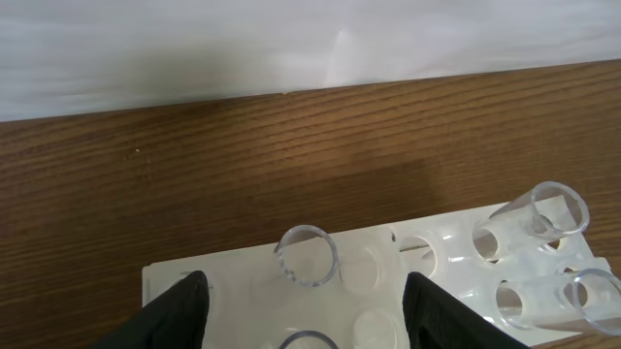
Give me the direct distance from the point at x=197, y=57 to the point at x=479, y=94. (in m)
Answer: 0.24 m
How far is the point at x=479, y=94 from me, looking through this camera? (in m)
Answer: 0.28 m
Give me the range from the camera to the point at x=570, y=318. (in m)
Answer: 0.11 m
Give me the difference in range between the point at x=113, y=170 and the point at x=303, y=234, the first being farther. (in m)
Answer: 0.10 m
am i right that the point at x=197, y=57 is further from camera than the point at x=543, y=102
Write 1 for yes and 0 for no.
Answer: 0
